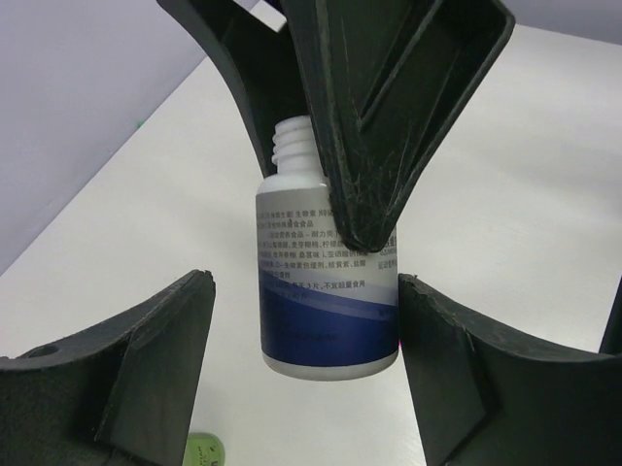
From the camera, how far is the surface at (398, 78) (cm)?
11.2 cm
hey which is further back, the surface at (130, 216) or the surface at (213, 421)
the surface at (130, 216)
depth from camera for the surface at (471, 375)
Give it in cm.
8.0 cm
